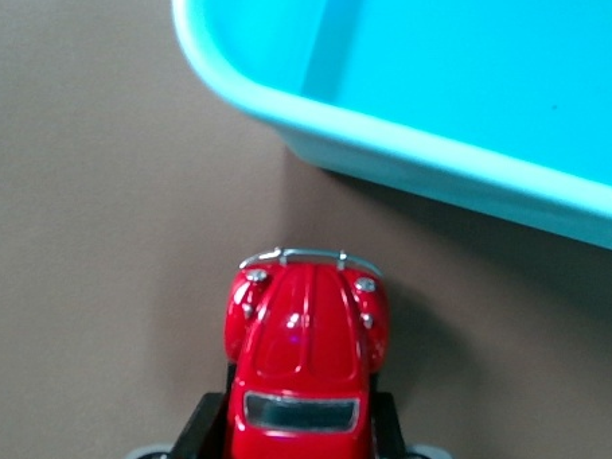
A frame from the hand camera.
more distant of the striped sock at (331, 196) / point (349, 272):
not found
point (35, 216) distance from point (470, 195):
17 cm
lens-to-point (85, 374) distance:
21 cm
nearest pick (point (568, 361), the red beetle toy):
the red beetle toy
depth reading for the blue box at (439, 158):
10 cm
